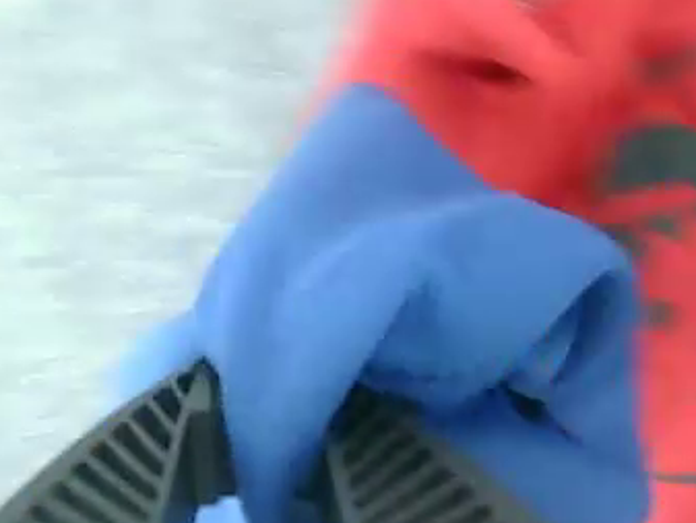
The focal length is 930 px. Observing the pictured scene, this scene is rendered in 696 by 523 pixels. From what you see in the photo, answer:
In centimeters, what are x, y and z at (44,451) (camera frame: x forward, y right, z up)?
(34.6, -11.3, -7.0)

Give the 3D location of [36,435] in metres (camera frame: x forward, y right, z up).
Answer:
(0.348, -0.117, -0.065)

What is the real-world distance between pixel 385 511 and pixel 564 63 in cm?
18.5

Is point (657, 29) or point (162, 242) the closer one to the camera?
point (657, 29)

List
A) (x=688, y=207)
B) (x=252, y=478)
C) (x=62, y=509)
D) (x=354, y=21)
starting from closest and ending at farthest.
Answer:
1. (x=62, y=509)
2. (x=252, y=478)
3. (x=688, y=207)
4. (x=354, y=21)

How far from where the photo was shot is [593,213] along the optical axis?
263mm

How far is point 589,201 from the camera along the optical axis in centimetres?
26.4

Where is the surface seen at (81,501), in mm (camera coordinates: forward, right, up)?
(99, -28, -25)

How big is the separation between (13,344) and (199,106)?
116 mm

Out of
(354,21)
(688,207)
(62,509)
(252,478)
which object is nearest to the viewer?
(62,509)

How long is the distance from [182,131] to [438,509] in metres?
0.27

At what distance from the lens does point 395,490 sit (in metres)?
0.10

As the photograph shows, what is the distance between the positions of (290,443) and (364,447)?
10 mm

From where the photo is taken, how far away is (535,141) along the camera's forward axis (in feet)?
0.85

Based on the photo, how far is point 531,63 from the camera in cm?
25.8

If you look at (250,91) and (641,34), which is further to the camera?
(250,91)

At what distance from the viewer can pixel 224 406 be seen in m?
0.12

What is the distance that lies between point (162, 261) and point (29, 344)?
63 mm

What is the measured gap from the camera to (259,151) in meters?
0.34

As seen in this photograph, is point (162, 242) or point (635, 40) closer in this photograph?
point (635, 40)

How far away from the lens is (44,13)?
0.38 meters

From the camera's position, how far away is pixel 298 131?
13.08 inches
